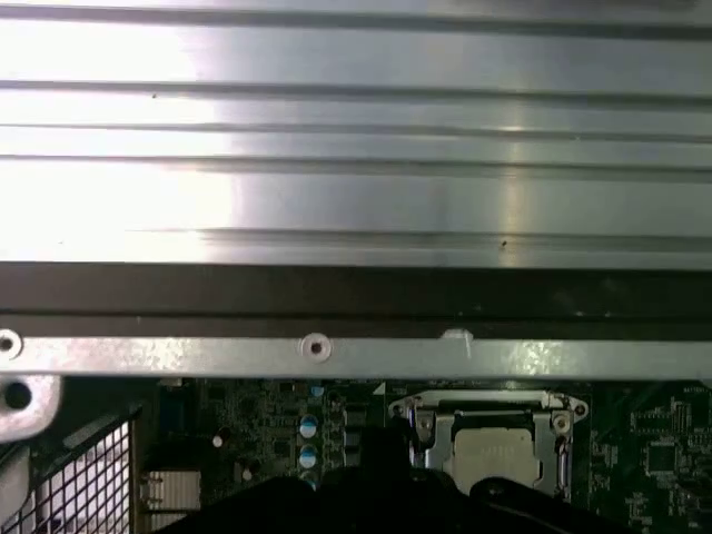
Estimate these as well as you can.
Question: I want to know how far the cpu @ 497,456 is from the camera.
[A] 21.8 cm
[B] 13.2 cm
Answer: [A] 21.8 cm

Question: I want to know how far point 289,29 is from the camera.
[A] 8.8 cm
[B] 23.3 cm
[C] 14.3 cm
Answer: [B] 23.3 cm

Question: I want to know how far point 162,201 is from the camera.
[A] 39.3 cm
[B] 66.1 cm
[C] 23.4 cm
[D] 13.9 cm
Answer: [C] 23.4 cm

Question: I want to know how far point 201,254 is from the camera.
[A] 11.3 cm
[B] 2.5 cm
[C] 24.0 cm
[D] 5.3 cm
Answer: [C] 24.0 cm

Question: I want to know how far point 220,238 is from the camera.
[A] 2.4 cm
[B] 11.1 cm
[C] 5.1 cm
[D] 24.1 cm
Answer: [D] 24.1 cm

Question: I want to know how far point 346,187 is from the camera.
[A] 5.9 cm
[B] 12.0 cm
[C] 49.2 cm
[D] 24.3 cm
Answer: [D] 24.3 cm

